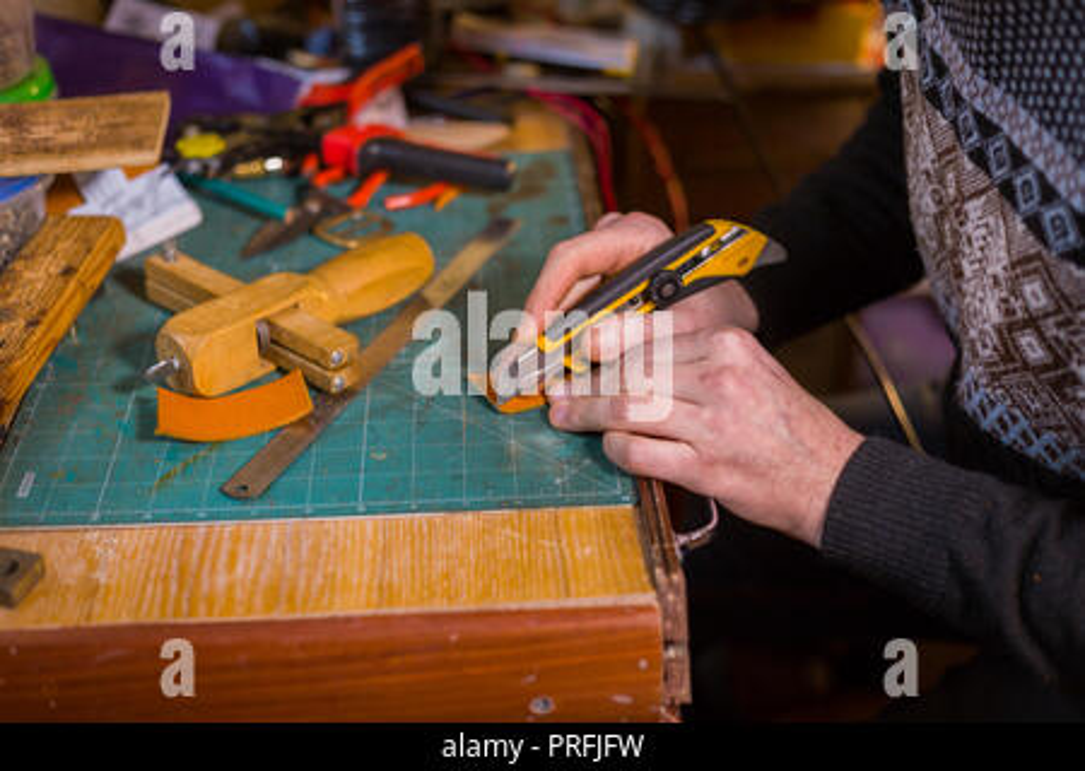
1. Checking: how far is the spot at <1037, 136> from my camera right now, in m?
I'd say 0.754 m.
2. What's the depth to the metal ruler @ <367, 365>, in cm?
It's about 88.0 cm away.
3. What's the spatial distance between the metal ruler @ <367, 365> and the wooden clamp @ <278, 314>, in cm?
Straight line: 6.2 cm.
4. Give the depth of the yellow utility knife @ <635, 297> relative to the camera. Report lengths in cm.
I'd estimate 83.9 cm.
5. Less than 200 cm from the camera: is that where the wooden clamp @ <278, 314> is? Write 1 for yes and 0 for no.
1
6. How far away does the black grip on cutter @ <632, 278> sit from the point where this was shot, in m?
Somewhere near 0.835 m.
